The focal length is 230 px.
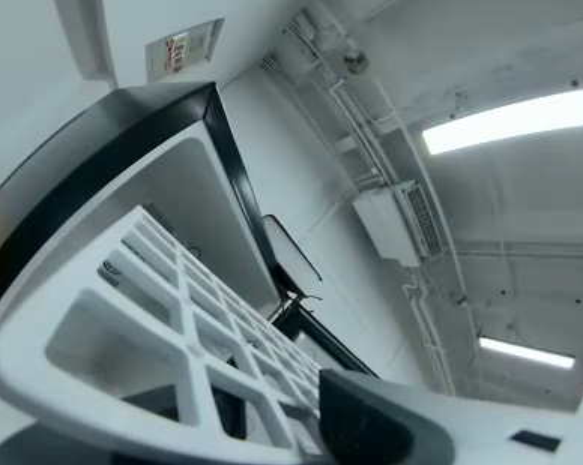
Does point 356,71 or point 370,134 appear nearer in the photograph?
point 356,71

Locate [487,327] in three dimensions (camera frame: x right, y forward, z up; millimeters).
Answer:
(3044, 2672, -1382)

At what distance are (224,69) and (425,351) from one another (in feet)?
16.385

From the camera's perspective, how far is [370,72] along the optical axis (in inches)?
61.10

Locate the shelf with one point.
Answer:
[154,327]

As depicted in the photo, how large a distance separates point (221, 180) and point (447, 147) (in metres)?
1.685

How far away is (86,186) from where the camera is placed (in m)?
0.114

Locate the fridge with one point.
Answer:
(77, 225)

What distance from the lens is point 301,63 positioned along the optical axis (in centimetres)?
188.4

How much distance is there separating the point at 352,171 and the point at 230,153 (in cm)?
246.3

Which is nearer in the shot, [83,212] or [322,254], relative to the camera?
[83,212]

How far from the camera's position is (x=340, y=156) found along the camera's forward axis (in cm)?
241.6

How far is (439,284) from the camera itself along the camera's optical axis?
8.765 feet

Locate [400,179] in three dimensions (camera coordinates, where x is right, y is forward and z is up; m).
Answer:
(1.140, 2.263, 0.578)

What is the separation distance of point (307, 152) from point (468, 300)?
2364 mm

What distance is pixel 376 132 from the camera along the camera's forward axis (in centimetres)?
200.7

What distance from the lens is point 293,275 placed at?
37.3 centimetres

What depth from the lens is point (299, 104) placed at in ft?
7.186

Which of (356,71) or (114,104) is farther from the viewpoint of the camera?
(356,71)
